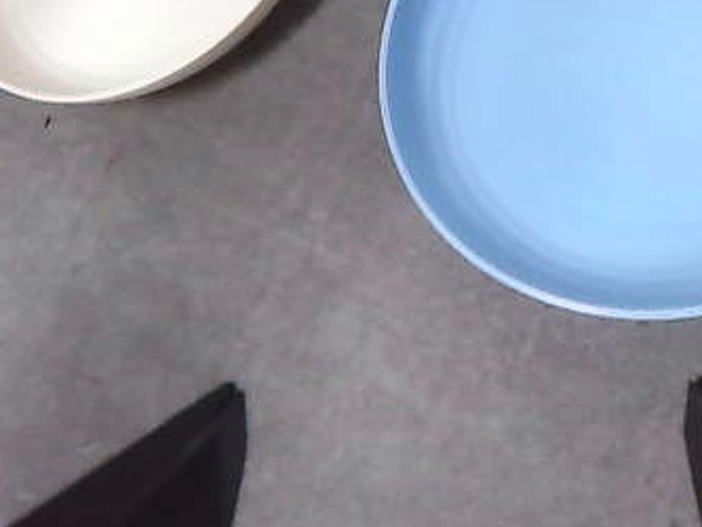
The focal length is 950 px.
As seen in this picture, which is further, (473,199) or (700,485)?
(473,199)

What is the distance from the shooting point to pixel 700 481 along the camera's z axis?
113mm

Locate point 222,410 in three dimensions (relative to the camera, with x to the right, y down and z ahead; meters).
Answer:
(-0.015, 0.017, 0.117)

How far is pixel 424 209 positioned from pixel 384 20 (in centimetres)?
9.8

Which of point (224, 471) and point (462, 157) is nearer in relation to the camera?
point (224, 471)

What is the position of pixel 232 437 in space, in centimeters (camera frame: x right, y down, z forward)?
(-1.4, 2.1, 12.2)

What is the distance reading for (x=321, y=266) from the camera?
369 mm

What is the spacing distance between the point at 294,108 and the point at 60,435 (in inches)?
6.19

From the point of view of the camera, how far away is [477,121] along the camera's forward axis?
0.352 m

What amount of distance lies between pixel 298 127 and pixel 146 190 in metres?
0.071

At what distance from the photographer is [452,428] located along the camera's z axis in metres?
0.333

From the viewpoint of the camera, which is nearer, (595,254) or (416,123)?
(595,254)

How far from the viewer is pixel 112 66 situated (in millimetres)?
424

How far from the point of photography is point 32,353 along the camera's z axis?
41.1cm

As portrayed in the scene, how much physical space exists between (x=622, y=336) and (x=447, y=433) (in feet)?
0.227

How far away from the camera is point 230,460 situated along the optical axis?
0.395ft

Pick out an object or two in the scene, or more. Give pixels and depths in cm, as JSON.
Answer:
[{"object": "blue plate", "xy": [679, 45], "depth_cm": 32.8}]

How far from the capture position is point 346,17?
0.394 meters
